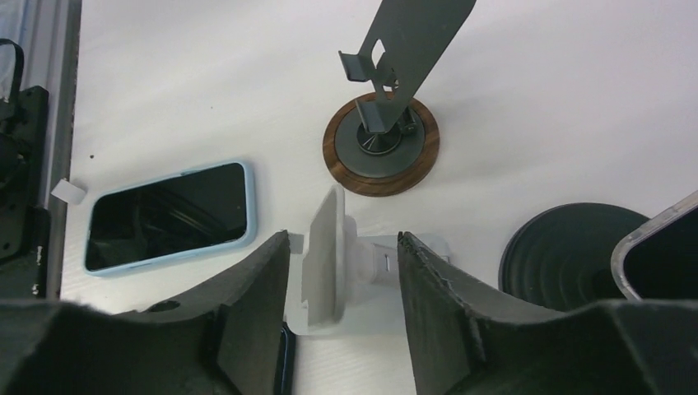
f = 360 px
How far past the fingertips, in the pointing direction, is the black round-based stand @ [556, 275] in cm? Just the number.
1.9

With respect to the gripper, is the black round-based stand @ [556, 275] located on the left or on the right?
right

